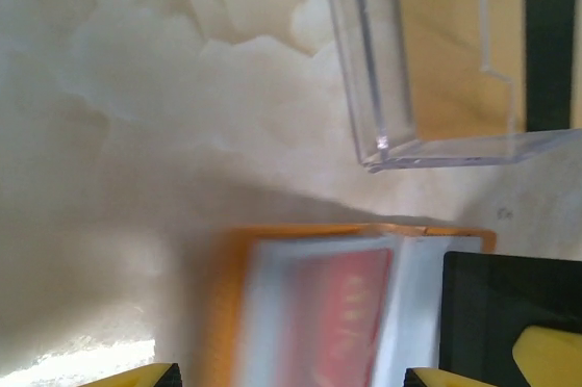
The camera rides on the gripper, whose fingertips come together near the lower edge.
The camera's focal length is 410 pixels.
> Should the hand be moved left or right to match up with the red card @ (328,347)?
right
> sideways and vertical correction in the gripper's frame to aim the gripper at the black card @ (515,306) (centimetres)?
right: 9.2 cm; down: 2.7 cm
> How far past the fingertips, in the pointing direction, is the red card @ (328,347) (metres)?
0.041 m
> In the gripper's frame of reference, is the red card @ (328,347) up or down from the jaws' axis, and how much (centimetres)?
down: 2.5 cm
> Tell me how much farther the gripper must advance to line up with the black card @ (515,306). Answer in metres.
0.069 m
